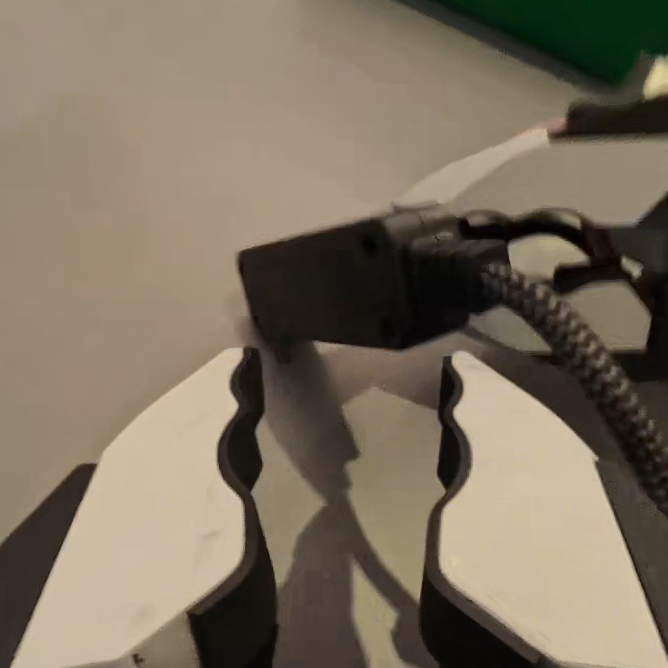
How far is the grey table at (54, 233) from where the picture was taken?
269 mm
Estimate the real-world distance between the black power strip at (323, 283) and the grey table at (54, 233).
155 mm
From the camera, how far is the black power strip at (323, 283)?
184 mm
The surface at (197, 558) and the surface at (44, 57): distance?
357 mm
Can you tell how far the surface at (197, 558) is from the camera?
73 mm
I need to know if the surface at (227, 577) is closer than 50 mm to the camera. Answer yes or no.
no
